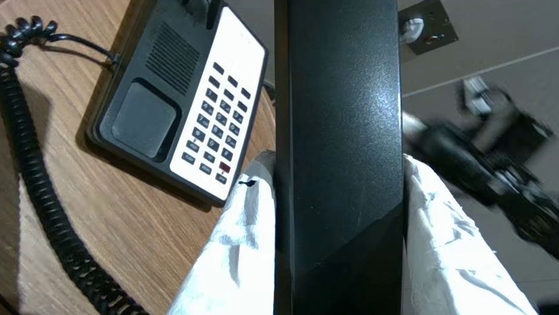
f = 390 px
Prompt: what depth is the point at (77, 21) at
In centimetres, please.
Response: Approx. 34.8 centimetres

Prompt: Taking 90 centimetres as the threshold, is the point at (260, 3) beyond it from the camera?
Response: No

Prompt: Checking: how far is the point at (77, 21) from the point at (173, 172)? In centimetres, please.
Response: Approx. 14.9 centimetres

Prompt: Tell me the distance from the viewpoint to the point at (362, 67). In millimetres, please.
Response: Approx. 98 millimetres

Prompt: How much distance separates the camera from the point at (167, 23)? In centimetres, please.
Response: Approx. 37.2 centimetres

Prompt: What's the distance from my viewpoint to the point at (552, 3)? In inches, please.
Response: Approx. 27.4 inches

